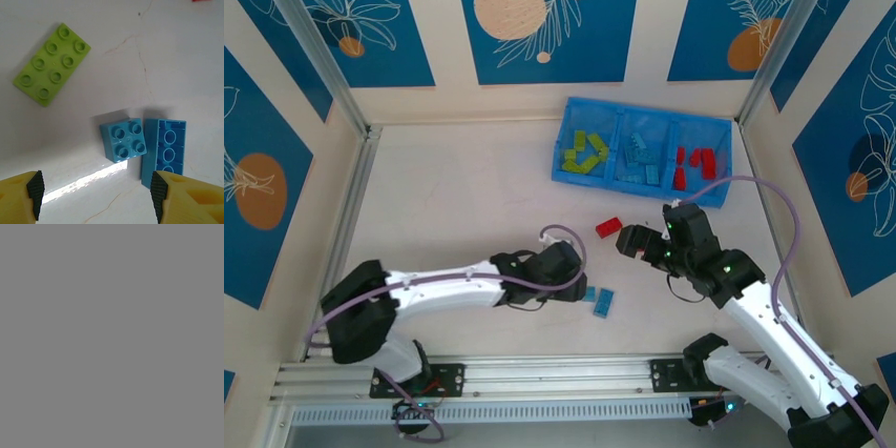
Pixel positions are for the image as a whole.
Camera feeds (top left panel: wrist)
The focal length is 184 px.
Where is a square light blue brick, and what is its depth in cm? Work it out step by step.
Pixel: (123, 140)
Edges: (103, 144), (143, 136)
Size in pixels = sqrt((143 - 103)**2 + (144 - 136)**2) = 41 px
Physical size ~ 3.5 cm
Distance from the camera = focal length * physical size / size in pixels = 184 * 3.5 / 41 = 15.7 cm
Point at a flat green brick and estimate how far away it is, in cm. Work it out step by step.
Pixel: (52, 64)
Edges: (28, 96), (78, 35)
Size in pixels = sqrt((78 - 28)**2 + (96 - 35)**2) = 79 px
Physical size ~ 6.3 cm
Distance from the camera = focal length * physical size / size in pixels = 184 * 6.3 / 79 = 14.7 cm
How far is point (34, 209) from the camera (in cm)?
8.3
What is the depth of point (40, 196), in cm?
9.0
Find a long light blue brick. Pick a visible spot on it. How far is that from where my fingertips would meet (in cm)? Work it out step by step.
Where the fingertips would meet: pixel (96, 180), depth ~ 9.4 cm
Long light blue brick: pixel (165, 149), depth ~ 16.2 cm
Ahead = object depth - fingertip depth = 16.2 - 9.4 = 6.8 cm
Right of the fingertips ~ 6.2 cm
Down from the fingertips ~ -0.1 cm
Total distance = sqrt(ahead**2 + right**2 + down**2) = sqrt(6.8**2 + 6.2**2 + (-0.1)**2) = 9.2 cm
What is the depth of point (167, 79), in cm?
18.9
